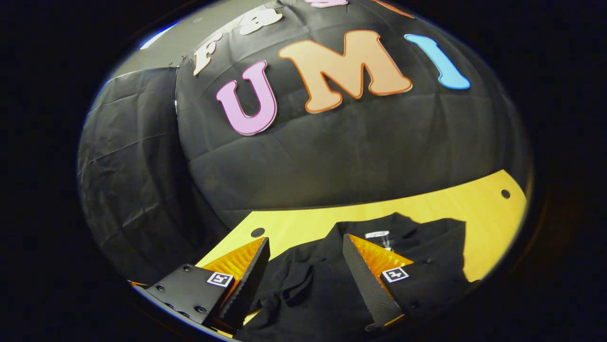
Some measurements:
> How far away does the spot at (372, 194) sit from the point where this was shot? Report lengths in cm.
46.7 centimetres
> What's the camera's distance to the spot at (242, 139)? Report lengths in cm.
55.6 centimetres
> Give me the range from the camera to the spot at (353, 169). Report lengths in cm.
45.6 centimetres
